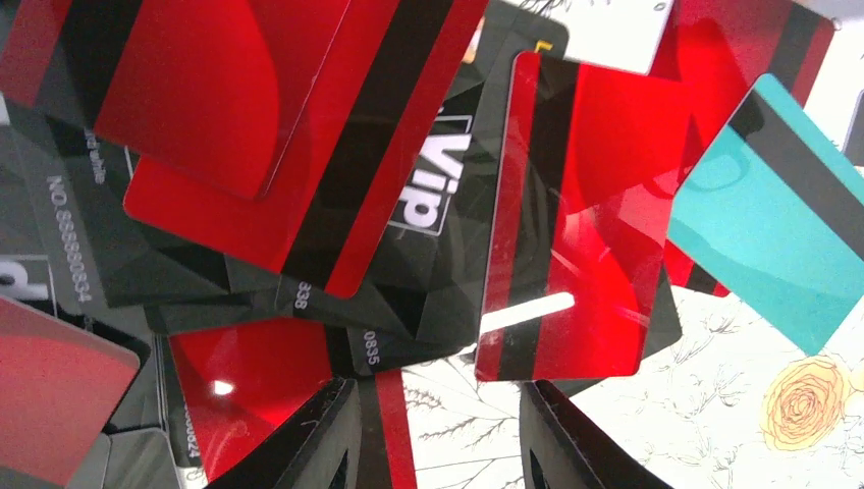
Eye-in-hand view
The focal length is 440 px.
[request] If the arm must stay on the far side of the teal card @ [766, 224] from the red card @ [595, 117], which side of the teal card @ [766, 224] should it be on, right or left?
[reply] Right
[request] Once the picture is rotated 180 degrees, which would have the smaller top-origin y pixel value, the teal card @ [766, 224] or the red card @ [595, 117]?
[reply] The teal card
[request] Would a leftward swipe starting at the teal card @ [766, 224], as seen by the camera, head toward the red card @ [595, 117]?
[reply] Yes
[request] Cropping slivers off the image's lower edge, which object is lost sooner, the teal card @ [766, 224] or the red card @ [595, 117]?
[reply] The teal card
